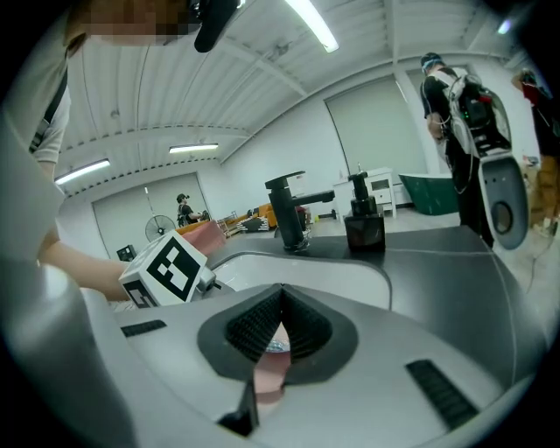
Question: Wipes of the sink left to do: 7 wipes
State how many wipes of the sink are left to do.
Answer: 7 wipes

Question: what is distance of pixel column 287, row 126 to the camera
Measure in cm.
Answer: About 275 cm.

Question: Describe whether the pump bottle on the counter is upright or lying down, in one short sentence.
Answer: The pump bottle is standing upright.

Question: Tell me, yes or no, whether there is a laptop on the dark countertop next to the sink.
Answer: No, there isn't.

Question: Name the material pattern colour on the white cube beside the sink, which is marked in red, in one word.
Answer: Black

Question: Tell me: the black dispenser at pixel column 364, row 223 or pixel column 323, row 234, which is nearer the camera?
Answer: The black dispenser at pixel column 364, row 223.

